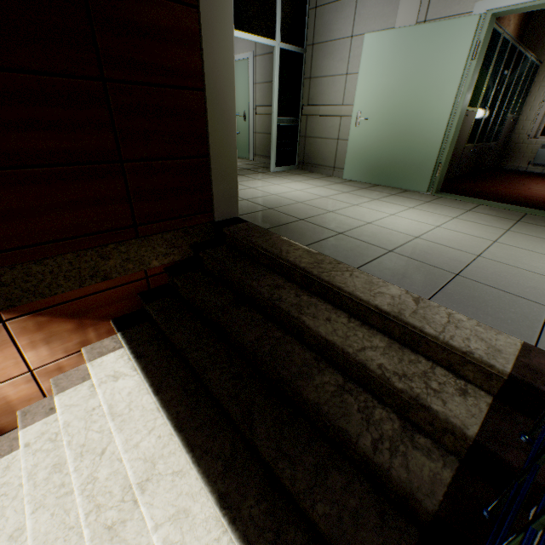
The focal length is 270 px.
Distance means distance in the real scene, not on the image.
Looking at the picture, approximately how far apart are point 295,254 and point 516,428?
60.0 inches

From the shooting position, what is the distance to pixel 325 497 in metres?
1.19

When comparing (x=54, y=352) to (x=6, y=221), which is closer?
(x=6, y=221)

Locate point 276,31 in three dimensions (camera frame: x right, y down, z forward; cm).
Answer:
(6, -395, 446)

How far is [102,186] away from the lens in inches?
79.3

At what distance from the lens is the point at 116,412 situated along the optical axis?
6.13 feet

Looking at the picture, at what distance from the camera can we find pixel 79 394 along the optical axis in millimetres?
2172

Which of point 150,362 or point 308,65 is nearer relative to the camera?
point 150,362

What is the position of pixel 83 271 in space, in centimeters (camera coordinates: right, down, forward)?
(-147, -1, 212)

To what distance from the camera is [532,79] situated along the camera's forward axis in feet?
20.0

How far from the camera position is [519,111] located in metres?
6.38

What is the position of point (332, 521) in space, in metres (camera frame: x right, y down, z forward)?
(0.25, 1.02, 1.12)

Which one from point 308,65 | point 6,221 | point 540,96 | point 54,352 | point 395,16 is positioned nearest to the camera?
point 6,221

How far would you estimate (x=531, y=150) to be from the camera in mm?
6688

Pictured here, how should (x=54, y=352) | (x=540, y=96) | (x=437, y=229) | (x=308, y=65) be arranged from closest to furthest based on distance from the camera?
(x=54, y=352), (x=437, y=229), (x=308, y=65), (x=540, y=96)

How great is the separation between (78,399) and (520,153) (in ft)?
32.5

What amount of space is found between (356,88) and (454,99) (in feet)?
4.71

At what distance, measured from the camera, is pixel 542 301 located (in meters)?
1.67

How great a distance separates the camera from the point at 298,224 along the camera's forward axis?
2.76m

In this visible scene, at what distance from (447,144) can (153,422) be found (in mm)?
4715

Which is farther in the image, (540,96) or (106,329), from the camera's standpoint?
(540,96)

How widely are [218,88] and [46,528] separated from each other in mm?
3223

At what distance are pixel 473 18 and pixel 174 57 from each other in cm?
355
